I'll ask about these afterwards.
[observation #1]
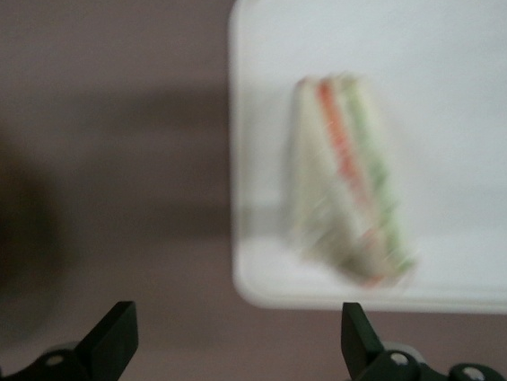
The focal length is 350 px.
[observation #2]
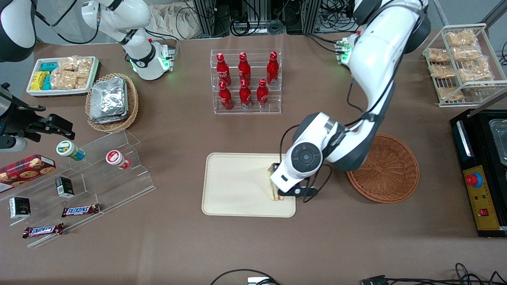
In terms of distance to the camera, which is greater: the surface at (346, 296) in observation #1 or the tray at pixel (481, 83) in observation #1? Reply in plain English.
The surface at (346, 296) in observation #1 is deeper.
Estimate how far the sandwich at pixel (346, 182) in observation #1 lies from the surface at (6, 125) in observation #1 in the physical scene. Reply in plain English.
Estimated: 27.4 centimeters.
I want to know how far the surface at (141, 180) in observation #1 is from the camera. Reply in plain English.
30.0 centimeters, roughly.
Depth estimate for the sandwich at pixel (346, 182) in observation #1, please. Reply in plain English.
21.7 centimeters or so.
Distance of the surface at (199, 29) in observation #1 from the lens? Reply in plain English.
The surface at (199, 29) in observation #1 sits about 25.6 centimeters away.
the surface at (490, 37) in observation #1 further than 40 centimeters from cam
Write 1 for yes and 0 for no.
0
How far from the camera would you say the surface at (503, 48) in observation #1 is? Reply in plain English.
24.5 centimeters.
